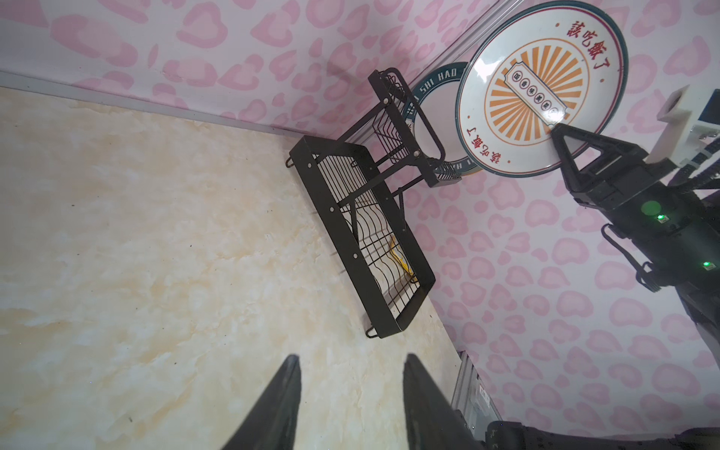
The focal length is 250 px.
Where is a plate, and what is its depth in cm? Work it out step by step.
Location: (546, 74)
Edge pixels: (494, 32), (570, 124)
Size in pixels = sqrt((570 - 494)^2 + (124 - 32)^2) = 119 px
Real size: about 14.4 cm
Depth = focal length * real size / size in pixels = 250 * 14.4 / 119 = 30.3 cm
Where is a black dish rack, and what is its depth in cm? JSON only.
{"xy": [343, 179], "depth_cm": 65.0}
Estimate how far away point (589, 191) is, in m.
0.286
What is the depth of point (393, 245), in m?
0.709
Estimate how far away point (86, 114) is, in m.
0.303
